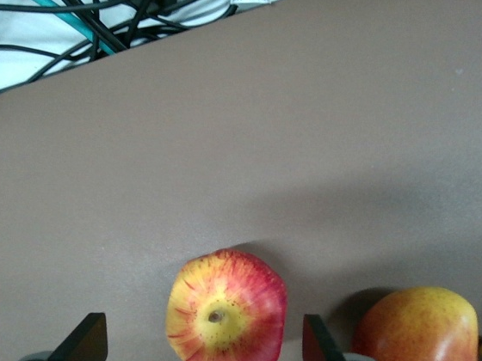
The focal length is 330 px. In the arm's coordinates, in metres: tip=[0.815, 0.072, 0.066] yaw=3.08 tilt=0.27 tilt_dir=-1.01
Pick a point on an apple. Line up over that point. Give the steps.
Apple: pixel (225, 316)
Where the gripper would land: (207, 329)
Error right in the picture ≈ 0.009 m
Error up in the picture ≈ 0.006 m
Picture right, in the arm's axes = (cos(yaw), sin(yaw)) = (cos(3.08), sin(3.08)) = (-0.998, 0.062)
Picture up, in the arm's axes = (-sin(yaw), cos(yaw)) = (-0.062, -0.998)
Move = error right × picture right + error up × picture up = 0.009 × (-0.998, 0.062) + 0.006 × (-0.062, -0.998) = (-0.009, -0.005) m
Goal = tip + move = (0.815, 0.072) + (-0.009, -0.005) = (0.806, 0.067) m
Distance to move = √((-0.009)² + (-0.005)²) = 0.010 m
Lined up before the move (within 0.02 m)? 0.010 < 0.02, so yes
